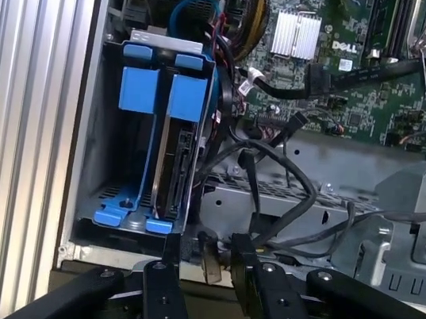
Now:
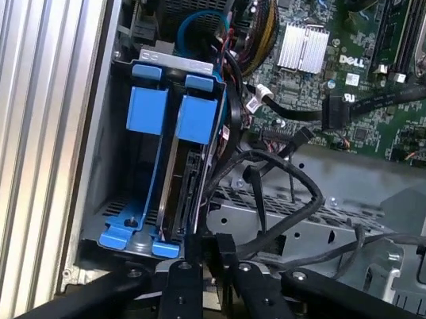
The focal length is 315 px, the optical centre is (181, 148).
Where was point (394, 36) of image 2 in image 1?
[385, 20]
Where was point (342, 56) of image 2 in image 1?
[335, 42]
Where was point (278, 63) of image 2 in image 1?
[272, 50]
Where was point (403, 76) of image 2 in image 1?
[395, 60]
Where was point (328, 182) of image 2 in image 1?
[324, 167]
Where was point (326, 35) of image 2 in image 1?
[318, 21]
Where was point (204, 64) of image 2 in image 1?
[194, 44]
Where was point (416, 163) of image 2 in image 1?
[410, 148]
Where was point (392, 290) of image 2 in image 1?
[382, 263]
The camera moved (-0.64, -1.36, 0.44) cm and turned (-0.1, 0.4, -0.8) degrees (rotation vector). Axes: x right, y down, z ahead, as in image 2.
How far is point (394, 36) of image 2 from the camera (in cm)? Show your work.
In image 1: (385, 20)
Lens distortion: small
With the camera's turn undone = (385, 20) rotated by (0.1, -0.4, 0.8) degrees = (384, 23)
Disparity in y = 23 - 36 = -13 px
Pixels from centre = 23 - 148 = -125 px
Depth = (focal length * move down - pixels from centre * move ahead) / disparity = (315 * (-1.36) - (-125) * 0.44) / (-13) = (-428.4 - (-55)) / (-13) = -373.4 / (-13) = 28.7 cm
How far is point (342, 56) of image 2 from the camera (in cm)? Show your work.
In image 1: (335, 42)
Lens distortion: small
With the camera's turn undone = (335, 42) rotated by (0.1, -0.4, 0.8) degrees = (334, 44)
Disparity in y = 44 - 56 = -12 px
Pixels from centre = 44 - 148 = -104 px
Depth = (focal length * move down - pixels from centre * move ahead) / disparity = (315 * (-1.36) - (-104) * 0.44) / (-12) = (-428.4 - (-45.76)) / (-12) = -382.64 / (-12) = 31.9 cm
